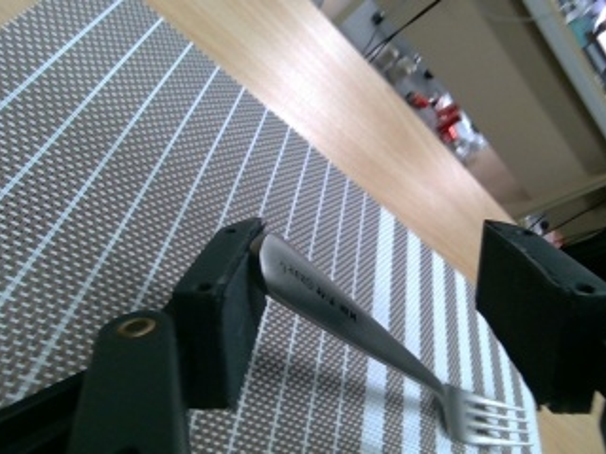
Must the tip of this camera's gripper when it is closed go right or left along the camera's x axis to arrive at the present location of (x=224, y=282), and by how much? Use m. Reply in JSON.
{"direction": "left", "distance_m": 0.032}

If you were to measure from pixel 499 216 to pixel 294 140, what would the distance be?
0.228 m

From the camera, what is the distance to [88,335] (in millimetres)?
101

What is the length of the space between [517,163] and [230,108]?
176.6cm

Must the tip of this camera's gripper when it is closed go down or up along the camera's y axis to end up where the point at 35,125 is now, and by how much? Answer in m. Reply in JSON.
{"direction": "up", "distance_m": 0.034}

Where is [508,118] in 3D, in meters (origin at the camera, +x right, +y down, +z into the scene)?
(0.785, -0.416, 1.504)

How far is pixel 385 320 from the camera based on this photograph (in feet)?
0.582

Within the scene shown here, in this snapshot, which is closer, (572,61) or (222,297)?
(222,297)

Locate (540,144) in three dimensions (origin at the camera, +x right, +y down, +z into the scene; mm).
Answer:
(944, -327, 1551)

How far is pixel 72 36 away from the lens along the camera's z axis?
0.132 metres

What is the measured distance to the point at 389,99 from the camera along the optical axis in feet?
0.905

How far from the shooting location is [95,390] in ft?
0.176

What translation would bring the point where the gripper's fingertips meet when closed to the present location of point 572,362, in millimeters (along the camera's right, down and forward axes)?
(28, 16, -44)

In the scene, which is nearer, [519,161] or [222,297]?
[222,297]

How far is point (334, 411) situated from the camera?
0.139 m

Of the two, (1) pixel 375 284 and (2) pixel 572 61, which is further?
(2) pixel 572 61

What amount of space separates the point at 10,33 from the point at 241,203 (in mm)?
80

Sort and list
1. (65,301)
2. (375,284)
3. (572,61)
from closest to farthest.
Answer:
1. (65,301)
2. (375,284)
3. (572,61)

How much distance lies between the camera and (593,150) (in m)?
1.499

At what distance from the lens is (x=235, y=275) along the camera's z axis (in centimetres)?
7.6

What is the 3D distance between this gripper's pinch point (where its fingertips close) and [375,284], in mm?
74

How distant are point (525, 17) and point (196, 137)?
1.452 m

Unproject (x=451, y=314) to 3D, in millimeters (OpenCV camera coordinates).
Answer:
(81, 48, 217)

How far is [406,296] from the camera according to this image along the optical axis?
0.195m

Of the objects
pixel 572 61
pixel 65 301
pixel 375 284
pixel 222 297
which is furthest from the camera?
pixel 572 61

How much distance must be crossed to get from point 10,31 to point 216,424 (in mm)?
122
